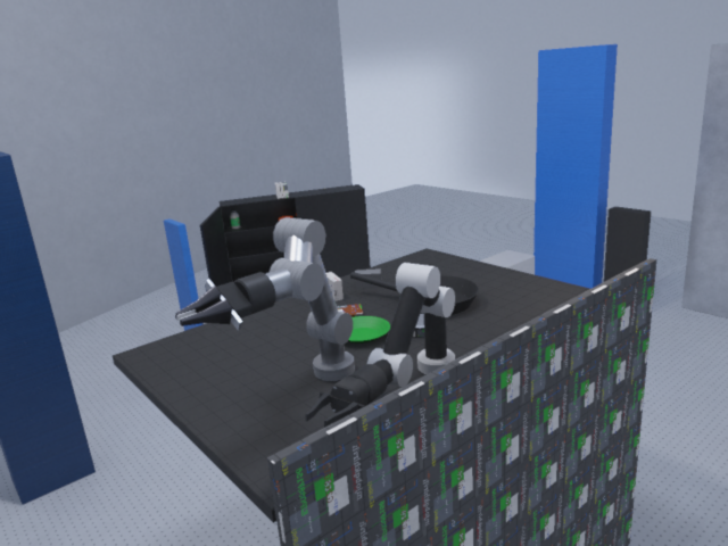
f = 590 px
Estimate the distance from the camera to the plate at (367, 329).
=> around 1.61 meters
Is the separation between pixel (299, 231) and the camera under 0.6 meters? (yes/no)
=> no
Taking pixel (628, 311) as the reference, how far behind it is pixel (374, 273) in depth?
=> around 0.34 meters
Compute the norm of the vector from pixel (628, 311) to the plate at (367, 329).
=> around 0.70 meters
